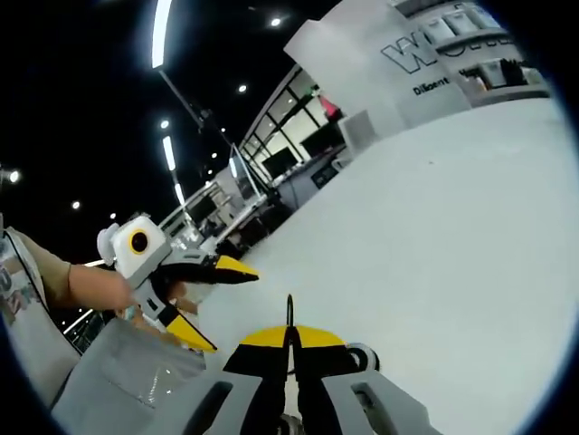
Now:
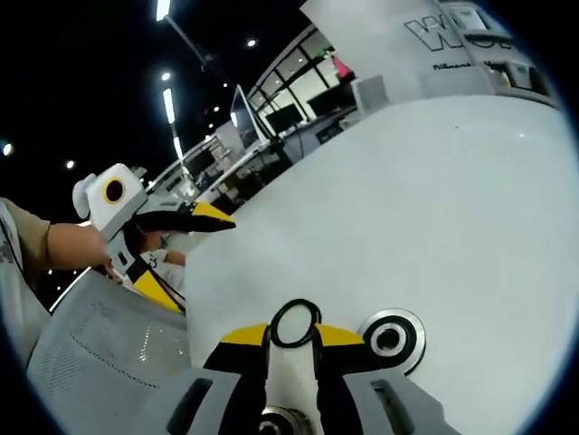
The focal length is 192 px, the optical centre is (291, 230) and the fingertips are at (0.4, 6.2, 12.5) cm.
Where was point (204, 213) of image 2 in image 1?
[227, 266]
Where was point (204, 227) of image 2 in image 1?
[227, 279]
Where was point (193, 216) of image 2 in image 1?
[216, 269]
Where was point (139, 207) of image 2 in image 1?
[164, 258]
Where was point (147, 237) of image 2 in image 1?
[173, 286]
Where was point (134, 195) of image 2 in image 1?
[158, 247]
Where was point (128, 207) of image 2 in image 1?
[154, 258]
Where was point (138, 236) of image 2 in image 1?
[164, 285]
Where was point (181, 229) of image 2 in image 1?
[205, 280]
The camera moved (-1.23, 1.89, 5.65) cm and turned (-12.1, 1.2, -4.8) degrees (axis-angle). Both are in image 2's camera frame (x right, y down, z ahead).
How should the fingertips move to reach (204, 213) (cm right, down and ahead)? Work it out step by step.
Match in image 1: (227, 266)
Lens distortion: too large to triangulate
Depth ≈ 17.9 cm
Right of the camera ≈ -8.7 cm
Down from the camera ≈ -1.8 cm
Offset = (right, down, depth) − fingertips = (-8.7, -1.8, 17.9) − (0.4, 6.2, 12.5) = (-9.1, -8.0, 5.4) cm
Between the fingers? no
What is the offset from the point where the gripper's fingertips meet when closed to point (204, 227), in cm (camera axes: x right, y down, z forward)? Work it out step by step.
Match in image 1: (227, 279)
Lens distortion: too large to triangulate
Depth ≈ 18.5 cm
Right of the camera ≈ -9.1 cm
Down from the camera ≈ -0.4 cm
Offset = (right, down, depth) − fingertips = (-9.1, -0.4, 18.5) − (0.4, 6.2, 12.5) = (-9.5, -6.6, 6.0) cm
Between the fingers? no
